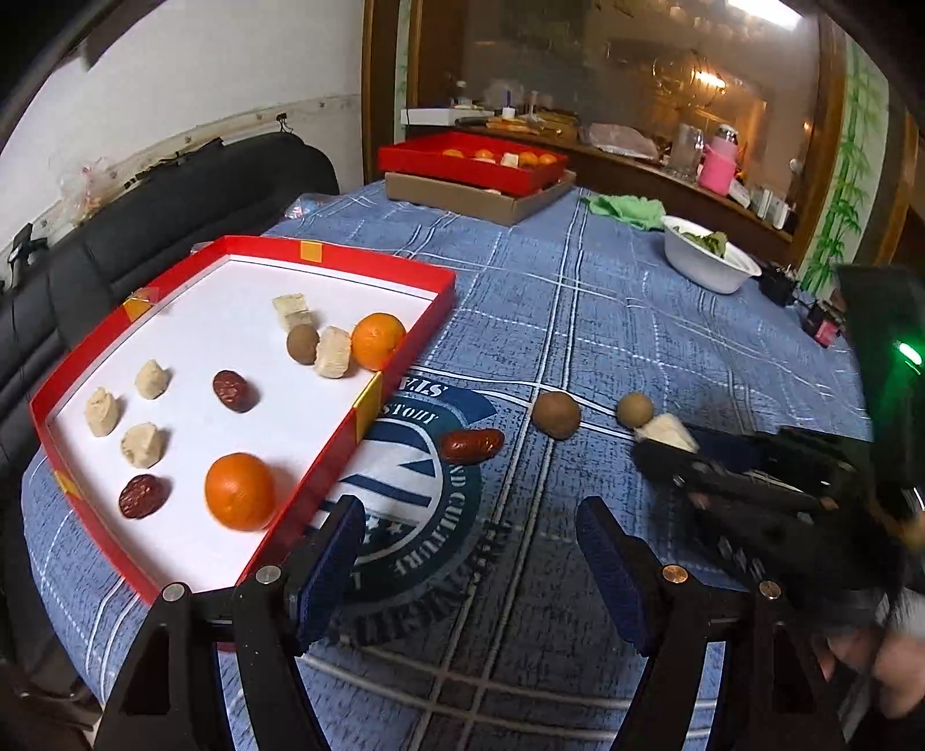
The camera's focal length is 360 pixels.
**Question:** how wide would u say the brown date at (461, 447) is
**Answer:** 1.6 centimetres

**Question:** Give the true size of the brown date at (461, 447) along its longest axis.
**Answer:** 3.0 centimetres

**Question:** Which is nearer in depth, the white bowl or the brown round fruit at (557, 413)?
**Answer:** The brown round fruit

